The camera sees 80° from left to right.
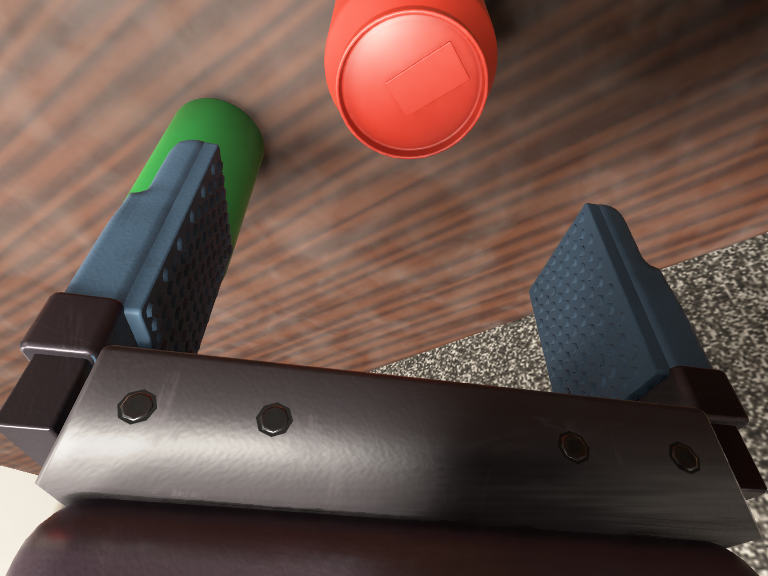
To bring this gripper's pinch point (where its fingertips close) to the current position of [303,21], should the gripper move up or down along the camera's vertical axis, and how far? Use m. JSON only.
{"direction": "up", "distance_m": 0.122}

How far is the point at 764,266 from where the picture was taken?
1.149 metres

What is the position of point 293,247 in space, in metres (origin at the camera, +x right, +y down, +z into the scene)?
(-0.073, -0.033, 0.366)

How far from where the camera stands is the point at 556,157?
29.8 cm

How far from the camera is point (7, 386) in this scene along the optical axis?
1.827 ft

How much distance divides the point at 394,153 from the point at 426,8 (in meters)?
0.048

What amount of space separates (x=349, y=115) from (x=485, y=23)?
0.052 m

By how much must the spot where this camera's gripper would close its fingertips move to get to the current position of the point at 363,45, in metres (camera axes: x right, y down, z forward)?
(-0.010, -0.057, 0.010)

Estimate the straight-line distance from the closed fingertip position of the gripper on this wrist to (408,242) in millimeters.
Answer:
231

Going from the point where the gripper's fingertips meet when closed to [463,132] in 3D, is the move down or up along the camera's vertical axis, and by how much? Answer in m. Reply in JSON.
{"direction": "up", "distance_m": 0.037}

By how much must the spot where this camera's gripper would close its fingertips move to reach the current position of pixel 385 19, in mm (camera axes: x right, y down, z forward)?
(-3, -60, 1)

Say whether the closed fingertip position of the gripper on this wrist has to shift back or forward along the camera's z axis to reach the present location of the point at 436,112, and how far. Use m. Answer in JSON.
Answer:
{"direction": "forward", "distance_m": 0.026}

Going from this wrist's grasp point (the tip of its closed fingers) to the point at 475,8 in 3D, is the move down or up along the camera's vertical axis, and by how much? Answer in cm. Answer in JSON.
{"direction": "up", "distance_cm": 6.9}

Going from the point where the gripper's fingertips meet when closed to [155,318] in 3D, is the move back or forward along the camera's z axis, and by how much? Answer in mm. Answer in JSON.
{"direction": "back", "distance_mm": 47}

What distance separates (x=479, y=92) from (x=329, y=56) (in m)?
0.051

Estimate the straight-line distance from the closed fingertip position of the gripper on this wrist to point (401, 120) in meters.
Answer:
0.050

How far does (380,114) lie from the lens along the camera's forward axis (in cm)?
15.7

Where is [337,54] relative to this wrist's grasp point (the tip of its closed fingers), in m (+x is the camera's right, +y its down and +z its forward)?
(-0.019, -0.058, 0.015)

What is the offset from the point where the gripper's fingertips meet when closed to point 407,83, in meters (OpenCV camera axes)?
(0.004, -0.049, 0.017)

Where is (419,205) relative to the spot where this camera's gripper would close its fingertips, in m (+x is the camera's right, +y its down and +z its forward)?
(0.022, -0.043, 0.201)
